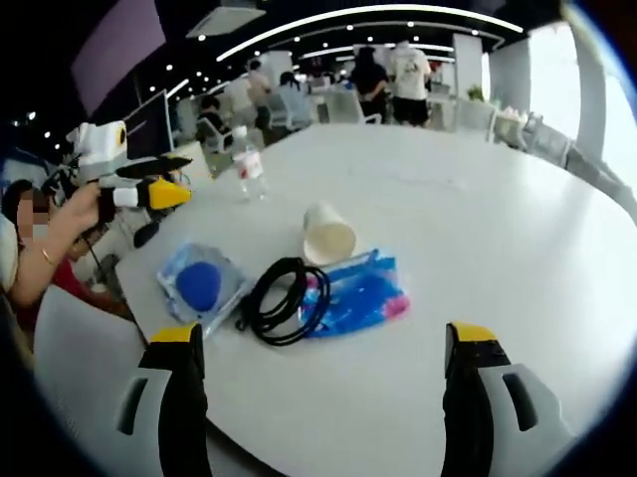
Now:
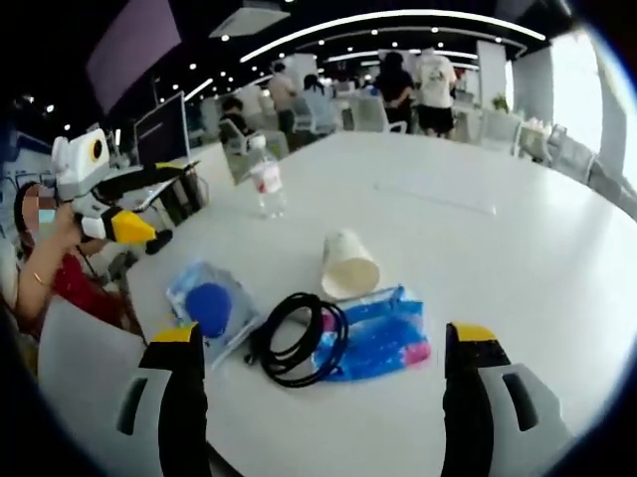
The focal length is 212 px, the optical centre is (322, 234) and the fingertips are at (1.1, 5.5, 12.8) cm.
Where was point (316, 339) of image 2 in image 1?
[300, 296]
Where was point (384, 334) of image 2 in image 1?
[362, 289]
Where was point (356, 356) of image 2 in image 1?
[339, 311]
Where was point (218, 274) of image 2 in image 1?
[207, 252]
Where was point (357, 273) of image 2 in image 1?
[334, 237]
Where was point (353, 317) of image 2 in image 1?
[334, 277]
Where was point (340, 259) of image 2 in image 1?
[319, 224]
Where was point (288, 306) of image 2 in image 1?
[274, 273]
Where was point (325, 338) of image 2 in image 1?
[310, 294]
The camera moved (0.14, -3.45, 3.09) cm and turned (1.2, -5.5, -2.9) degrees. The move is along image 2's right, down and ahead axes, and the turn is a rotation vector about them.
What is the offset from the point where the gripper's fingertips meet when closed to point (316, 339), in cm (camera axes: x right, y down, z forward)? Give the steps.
In image 1: (300, 296)
Lens distortion: too large to triangulate
Estimated depth ~ 17.8 cm
Right of the camera ~ -0.6 cm
Down from the camera ~ 9.7 cm
Offset = (right, down, depth) - fingertips = (-0.6, 9.7, 17.8) - (1.1, 5.5, 12.8) = (-1.7, 4.2, 5.0) cm
Between the fingers? no
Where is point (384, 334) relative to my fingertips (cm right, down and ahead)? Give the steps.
In image 1: (362, 289)
Lens distortion: too large to triangulate
Estimated depth ~ 19.3 cm
Right of the camera ~ 6.3 cm
Down from the camera ~ 10.3 cm
Offset = (right, down, depth) - fingertips = (6.3, 10.3, 19.3) - (1.1, 5.5, 12.8) = (5.2, 4.8, 6.5) cm
Between the fingers? no
